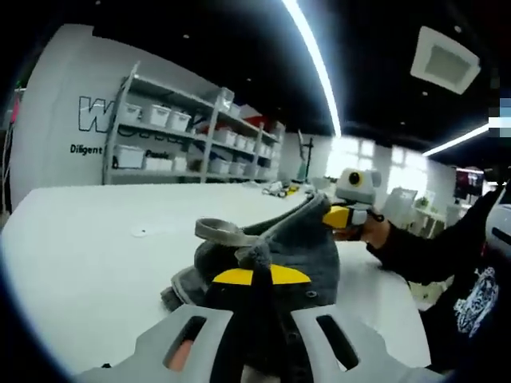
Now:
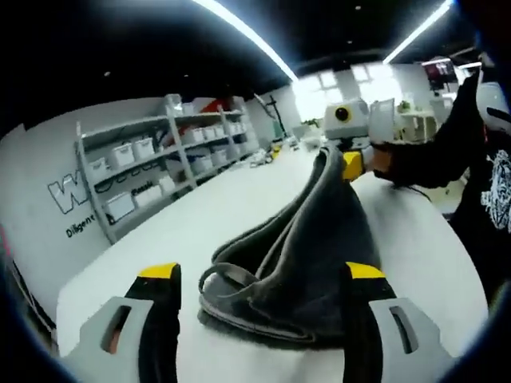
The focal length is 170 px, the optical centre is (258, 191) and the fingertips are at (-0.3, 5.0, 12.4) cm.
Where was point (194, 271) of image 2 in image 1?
[167, 260]
